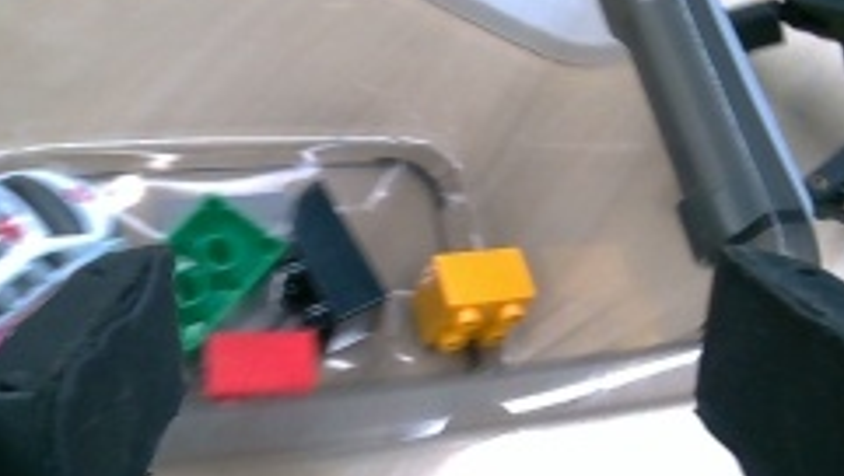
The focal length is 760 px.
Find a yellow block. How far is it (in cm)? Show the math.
Pixel: (474, 295)
Edge pixels: (414, 305), (533, 296)
Size in the image = √((533 - 414)² + (305 - 296)²) = 119 px
Real size ≈ 4.1 cm
Depth = focal length · real size / size in the image = 760 · 4.1 / 119 = 26.2 cm
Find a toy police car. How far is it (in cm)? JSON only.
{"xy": [19, 229], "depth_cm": 22.2}
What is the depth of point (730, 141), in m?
0.184
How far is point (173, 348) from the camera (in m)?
0.095
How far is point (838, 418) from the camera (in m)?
0.075
